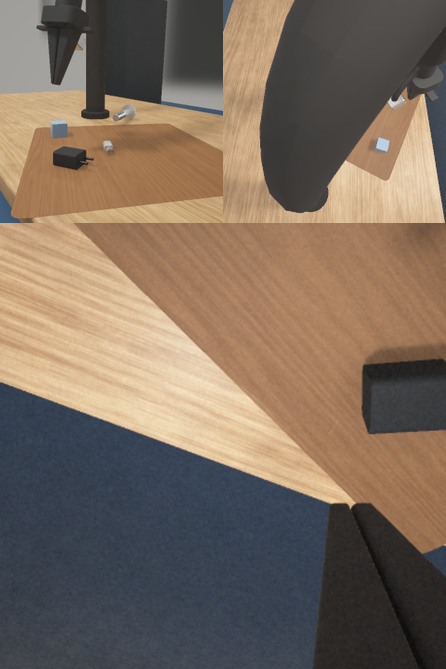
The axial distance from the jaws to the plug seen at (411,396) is 10.0 cm.
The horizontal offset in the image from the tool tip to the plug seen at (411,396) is 5.7 cm to the right.
